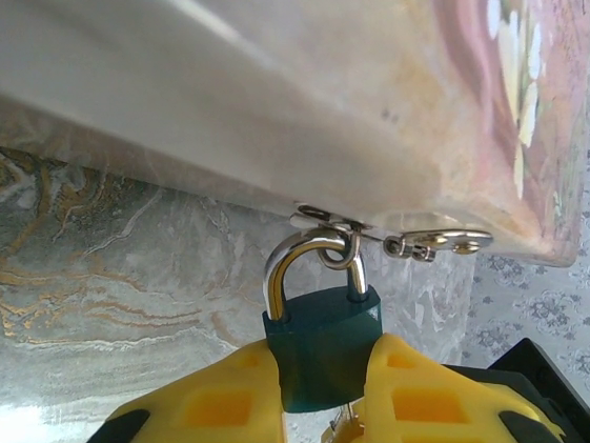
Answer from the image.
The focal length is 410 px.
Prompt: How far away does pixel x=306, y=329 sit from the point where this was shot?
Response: 8.4 centimetres

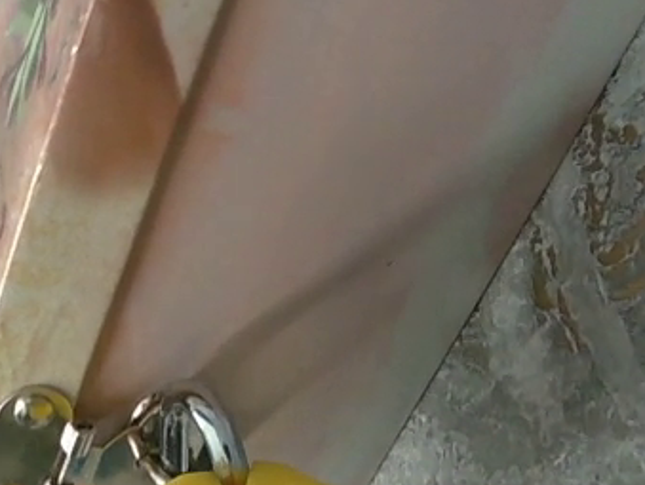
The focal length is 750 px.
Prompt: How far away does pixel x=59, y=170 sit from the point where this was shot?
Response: 8.4 centimetres

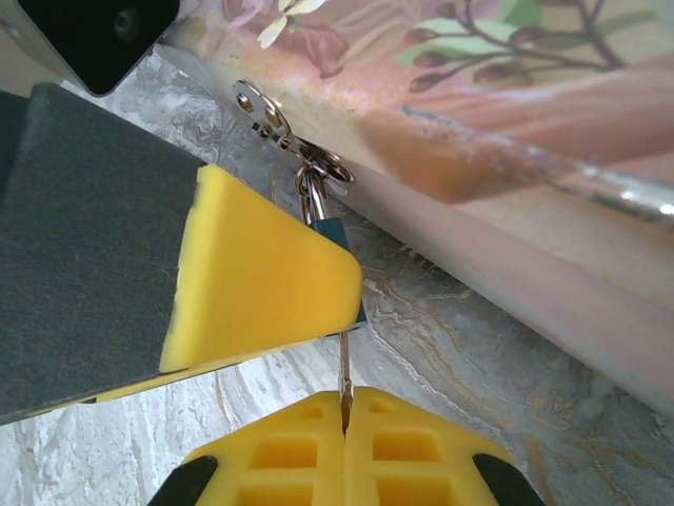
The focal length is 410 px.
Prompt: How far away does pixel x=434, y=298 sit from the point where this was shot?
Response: 15.4 centimetres

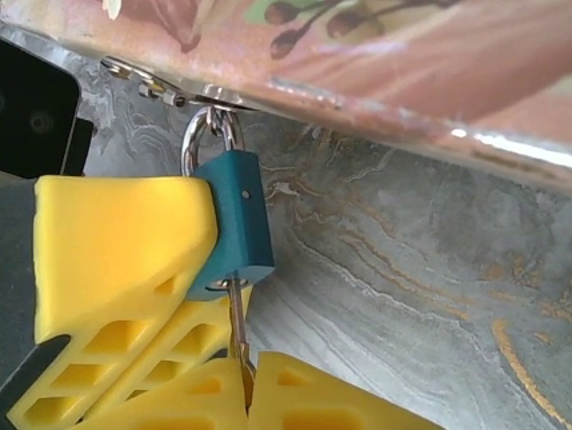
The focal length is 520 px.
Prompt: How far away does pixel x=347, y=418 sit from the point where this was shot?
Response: 7.3 centimetres

